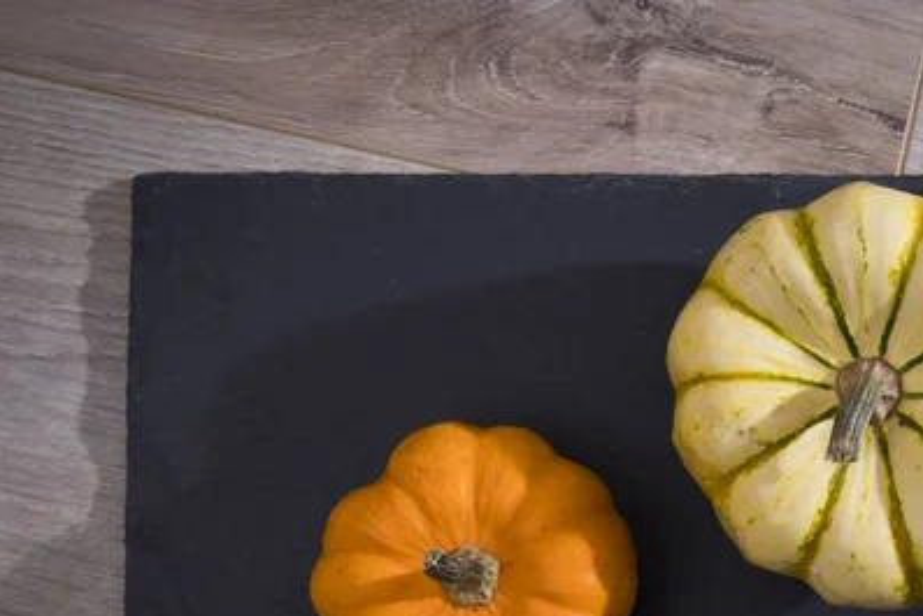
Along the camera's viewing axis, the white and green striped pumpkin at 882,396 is 19 inches out.
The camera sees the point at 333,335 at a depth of 22 inches.
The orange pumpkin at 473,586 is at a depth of 19 inches.
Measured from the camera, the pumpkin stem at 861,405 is 18 inches away.
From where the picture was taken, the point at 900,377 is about 19 inches away.
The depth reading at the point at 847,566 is 19 inches.
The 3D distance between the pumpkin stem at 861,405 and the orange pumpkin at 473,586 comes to 5 inches.
